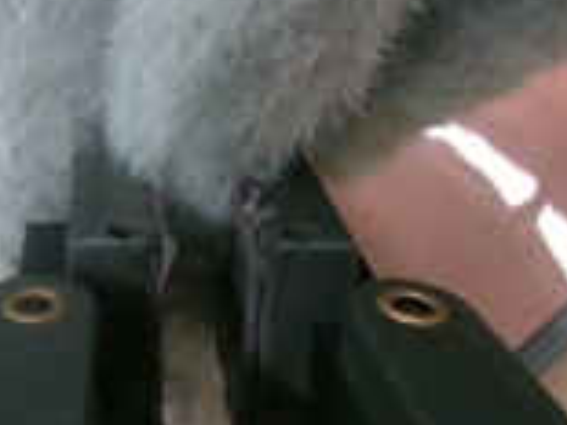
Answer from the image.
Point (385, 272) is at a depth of 232 mm.
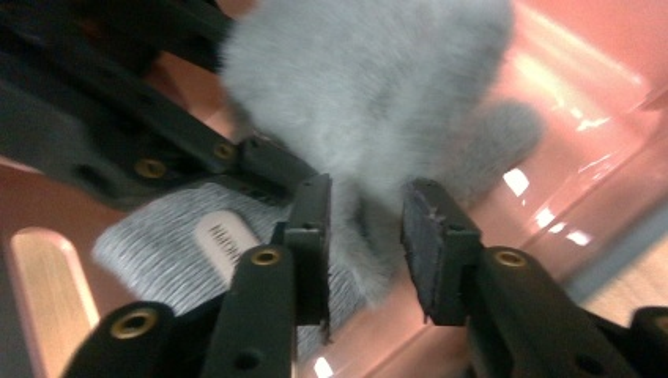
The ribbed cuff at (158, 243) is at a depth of 139 mm.
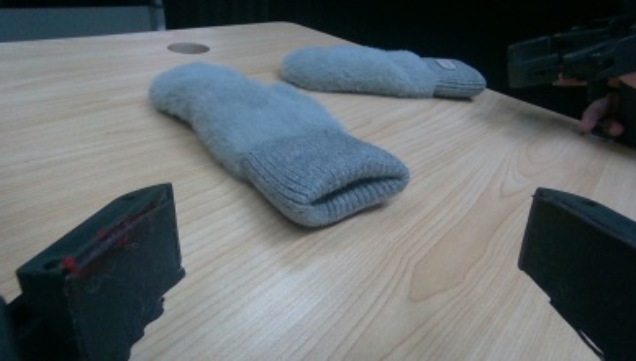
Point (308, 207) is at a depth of 182 mm.
